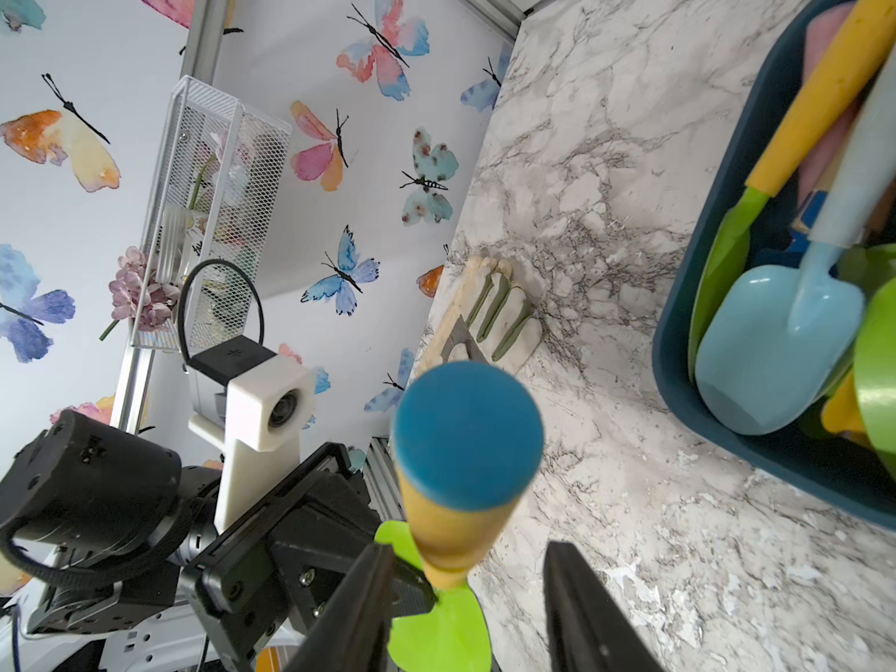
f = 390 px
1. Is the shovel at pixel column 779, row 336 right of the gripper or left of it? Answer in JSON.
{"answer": "right"}
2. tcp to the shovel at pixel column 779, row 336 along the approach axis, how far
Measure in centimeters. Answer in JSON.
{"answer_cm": 13.4}
